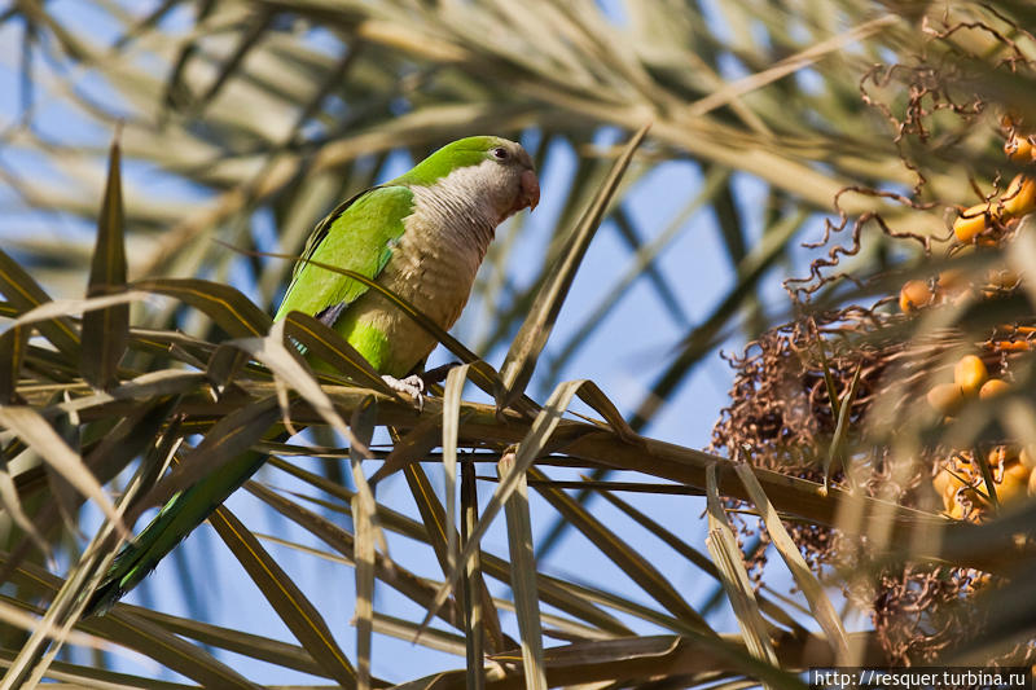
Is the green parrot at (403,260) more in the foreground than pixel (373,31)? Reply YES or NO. YES
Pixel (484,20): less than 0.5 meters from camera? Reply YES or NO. NO
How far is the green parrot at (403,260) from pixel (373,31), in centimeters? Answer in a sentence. Between the green parrot at (403,260) and pixel (373,31), the distance is 17.6 centimeters.
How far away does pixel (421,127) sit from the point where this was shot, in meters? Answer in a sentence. Pixel (421,127) has a depth from the camera of 0.918 meters.
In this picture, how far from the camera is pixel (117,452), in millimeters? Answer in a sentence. The distance from the camera to pixel (117,452) is 480 millimeters.
